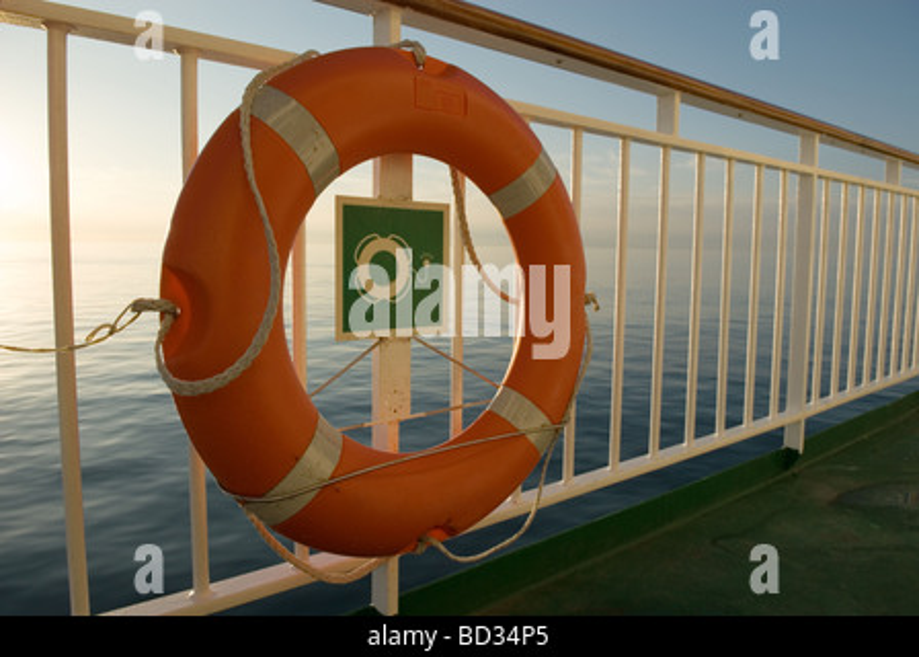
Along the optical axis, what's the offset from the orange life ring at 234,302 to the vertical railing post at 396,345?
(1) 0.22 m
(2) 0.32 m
(2)
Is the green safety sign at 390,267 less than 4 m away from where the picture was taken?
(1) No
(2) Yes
(2)
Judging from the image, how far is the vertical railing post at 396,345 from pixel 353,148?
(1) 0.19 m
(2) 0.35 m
(2)
